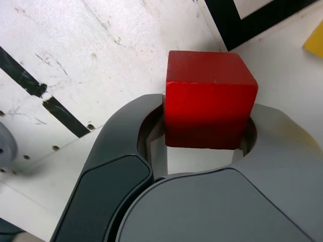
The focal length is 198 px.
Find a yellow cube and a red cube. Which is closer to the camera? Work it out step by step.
Yellow cube: at (314, 40), depth ≈ 15.2 cm
Red cube: at (209, 96), depth ≈ 8.6 cm
Comparison: 8.6 < 15.2
Answer: red cube
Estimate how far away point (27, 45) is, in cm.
17.7
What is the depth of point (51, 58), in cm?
18.2
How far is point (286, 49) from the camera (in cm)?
15.9
